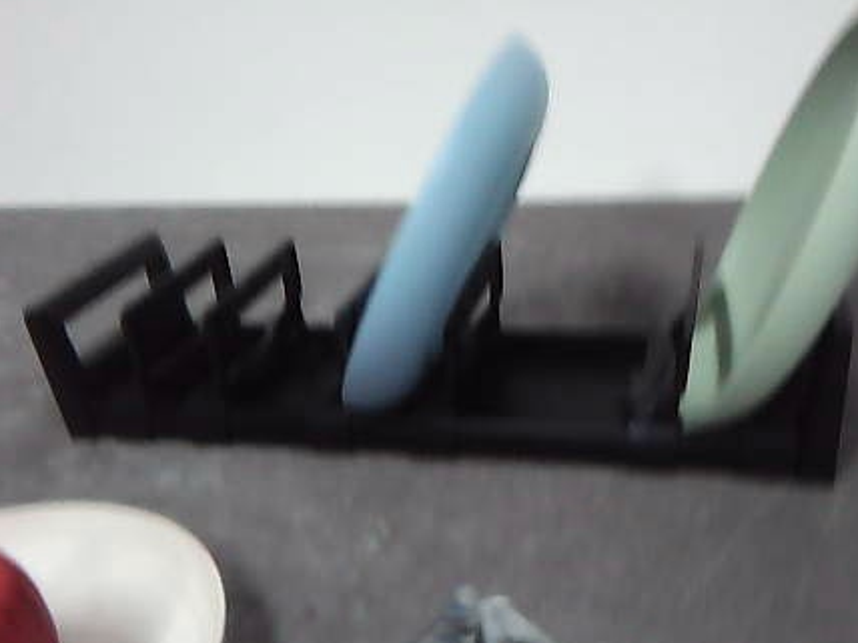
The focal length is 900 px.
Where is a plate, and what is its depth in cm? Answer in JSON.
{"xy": [458, 213], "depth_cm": 35.6}
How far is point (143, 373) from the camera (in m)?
0.484
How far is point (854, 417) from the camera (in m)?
0.452
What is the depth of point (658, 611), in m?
0.352
